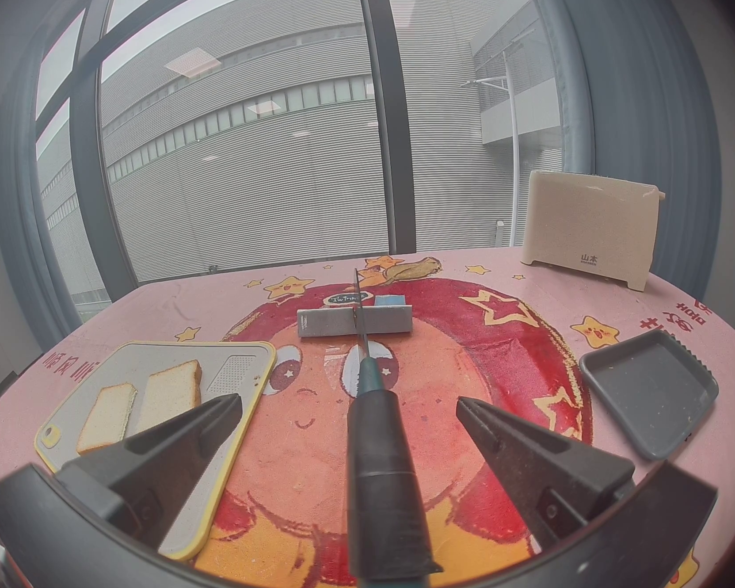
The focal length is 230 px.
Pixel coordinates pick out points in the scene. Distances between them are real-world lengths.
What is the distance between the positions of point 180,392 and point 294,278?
27.1 centimetres

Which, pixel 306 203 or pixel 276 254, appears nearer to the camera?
pixel 306 203

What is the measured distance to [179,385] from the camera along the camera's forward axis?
153mm

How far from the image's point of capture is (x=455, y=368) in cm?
18.0

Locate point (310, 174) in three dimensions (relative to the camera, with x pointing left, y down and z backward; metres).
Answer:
(0.203, -0.428, -0.753)

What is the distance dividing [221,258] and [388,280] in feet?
2.841

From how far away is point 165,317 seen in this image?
294mm

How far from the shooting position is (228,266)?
904mm

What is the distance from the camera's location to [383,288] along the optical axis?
328 millimetres

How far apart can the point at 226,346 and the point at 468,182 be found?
0.864m

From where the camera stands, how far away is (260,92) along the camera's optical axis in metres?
0.599

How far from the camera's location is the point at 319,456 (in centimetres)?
12.2

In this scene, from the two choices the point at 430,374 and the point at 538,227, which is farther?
the point at 538,227

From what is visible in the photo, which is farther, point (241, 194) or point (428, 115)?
point (241, 194)

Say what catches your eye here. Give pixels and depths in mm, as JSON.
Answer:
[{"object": "knife", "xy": [381, 496], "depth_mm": 55}]

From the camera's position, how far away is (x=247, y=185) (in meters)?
0.756

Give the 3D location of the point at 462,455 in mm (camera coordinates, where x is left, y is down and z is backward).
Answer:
(-57, 95, -116)

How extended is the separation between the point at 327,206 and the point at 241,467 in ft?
2.688
